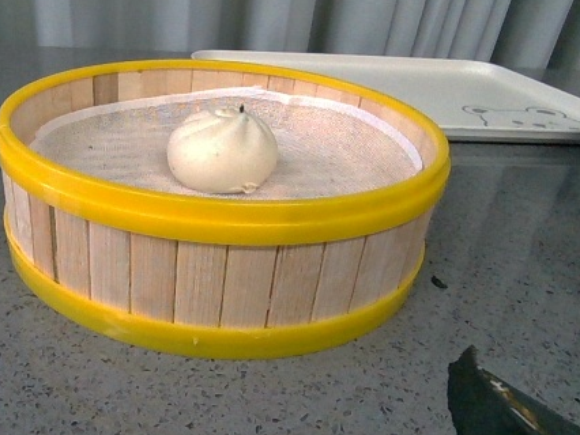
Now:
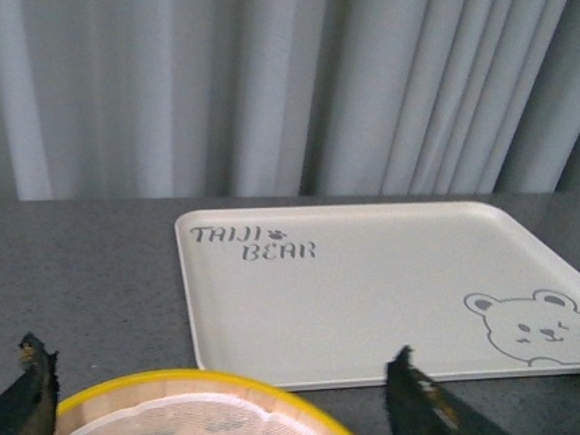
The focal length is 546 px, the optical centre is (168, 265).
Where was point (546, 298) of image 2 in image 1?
[538, 111]
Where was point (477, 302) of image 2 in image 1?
[474, 109]
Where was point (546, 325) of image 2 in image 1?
[538, 122]
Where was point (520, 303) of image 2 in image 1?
[514, 112]
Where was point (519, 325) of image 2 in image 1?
[513, 121]
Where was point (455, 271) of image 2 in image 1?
[454, 97]
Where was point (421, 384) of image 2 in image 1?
on the gripper
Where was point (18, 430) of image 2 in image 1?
on the gripper
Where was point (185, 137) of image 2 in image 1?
out of view
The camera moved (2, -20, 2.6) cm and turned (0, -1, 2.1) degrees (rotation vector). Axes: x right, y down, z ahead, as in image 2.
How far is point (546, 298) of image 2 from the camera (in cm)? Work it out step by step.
In image 1: (538, 111)
Lens distortion: small
Corrected for the turn = (538, 111) rotated by (0, 1, -2.1) degrees = (546, 95)
Disparity in y = 95 - 298 = -203 px
Pixels from centre = 95 - 265 = -170 px
Depth = (focal length * move down - pixels from centre * move ahead) / disparity = (546 * (-20) - (-170) * 2.6) / (-203) = (-10920 - (-442)) / (-203) = -10478 / (-203) = 51.6 cm
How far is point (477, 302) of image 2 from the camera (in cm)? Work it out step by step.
In image 1: (474, 109)
Lens distortion: small
Corrected for the turn = (474, 109) rotated by (0, 1, -2.1) degrees = (481, 96)
Disparity in y = 96 - 302 = -206 px
Pixels from centre = 96 - 265 = -169 px
Depth = (focal length * move down - pixels from centre * move ahead) / disparity = (546 * (-20) - (-169) * 2.6) / (-206) = (-10920 - (-439.4)) / (-206) = -10480.6 / (-206) = 50.9 cm
